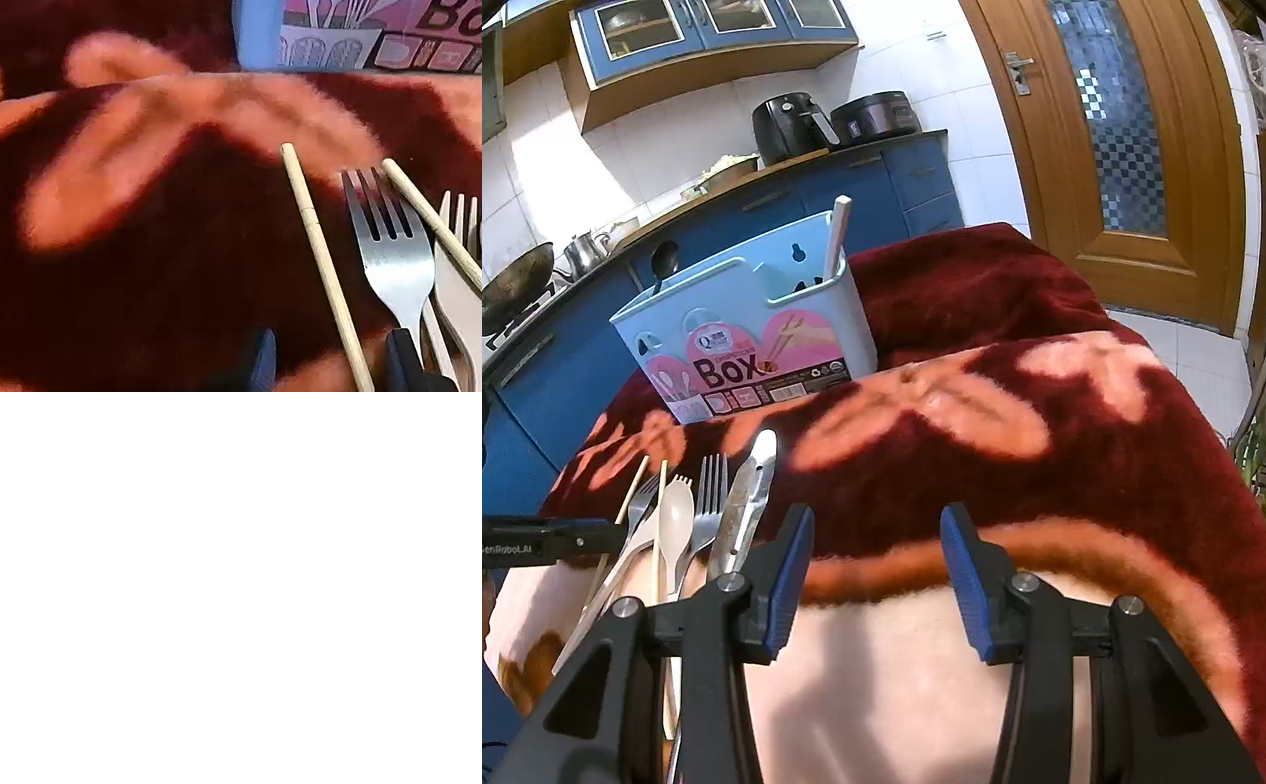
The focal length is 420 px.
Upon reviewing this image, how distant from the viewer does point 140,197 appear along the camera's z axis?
0.472ft

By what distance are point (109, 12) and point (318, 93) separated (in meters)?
0.127

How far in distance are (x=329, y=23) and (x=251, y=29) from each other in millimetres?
33

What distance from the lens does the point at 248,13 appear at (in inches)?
6.39

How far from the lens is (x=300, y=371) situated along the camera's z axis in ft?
0.379

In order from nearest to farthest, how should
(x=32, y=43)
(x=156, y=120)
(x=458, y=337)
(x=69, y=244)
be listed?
(x=458, y=337) < (x=69, y=244) < (x=156, y=120) < (x=32, y=43)

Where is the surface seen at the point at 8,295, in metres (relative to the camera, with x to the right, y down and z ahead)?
(-0.081, 0.031, 0.127)

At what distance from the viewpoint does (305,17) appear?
155 millimetres

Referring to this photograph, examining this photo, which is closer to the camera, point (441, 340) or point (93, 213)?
point (441, 340)

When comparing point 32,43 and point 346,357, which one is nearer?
point 346,357

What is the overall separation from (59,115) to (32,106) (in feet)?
0.057

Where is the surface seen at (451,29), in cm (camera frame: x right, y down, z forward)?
(8.7, -7.5, 15.9)

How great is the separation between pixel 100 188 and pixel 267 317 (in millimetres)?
74

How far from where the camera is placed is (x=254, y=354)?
0.101 m

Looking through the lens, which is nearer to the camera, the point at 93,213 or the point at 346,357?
the point at 346,357

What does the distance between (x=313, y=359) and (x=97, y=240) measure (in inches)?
3.11

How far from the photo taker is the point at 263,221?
139mm

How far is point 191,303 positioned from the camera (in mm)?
126

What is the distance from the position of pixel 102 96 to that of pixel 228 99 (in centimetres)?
5.2

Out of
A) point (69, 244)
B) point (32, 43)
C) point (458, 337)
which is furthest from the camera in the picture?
point (32, 43)

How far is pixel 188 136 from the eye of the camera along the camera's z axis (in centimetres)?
15.6

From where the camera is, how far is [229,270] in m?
0.131

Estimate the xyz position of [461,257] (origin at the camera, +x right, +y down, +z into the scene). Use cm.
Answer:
(7.1, 2.0, 12.4)
